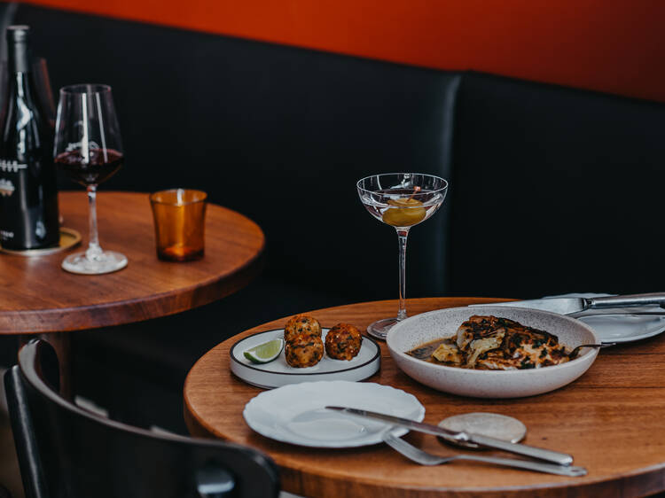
### Could you check which is nearer to the camera, the red wine glass near (89, 162) or the coupe cocktail glass near (401, 215)?
Options: the red wine glass | the coupe cocktail glass
the coupe cocktail glass

### Could you check which is nearer to the camera, the point at (519, 196) or the speckled ceramic bowl near (488, 377)?
Options: the speckled ceramic bowl near (488, 377) | the point at (519, 196)
the speckled ceramic bowl near (488, 377)

### Could you check which is nearer to the camera, the point at (632, 342) or the silver knife near (462, 435)?
Options: the silver knife near (462, 435) | the point at (632, 342)
the silver knife near (462, 435)

### How far into the scene is the point at (74, 216), counting from the camera?
Options: 4.01 m | 2.02 m
2.02 m

### What distance separates the point at (433, 92) from the camera?
Options: 0.52 m | 1.33 m | 2.13 m | 0.83 m
2.13 m

### how far apart the red wine glass near (89, 162) and the coupe cocktail glass near (401, 215)
Options: 0.14 m | 0.08 m | 0.25 m | 0.45 m
0.45 m

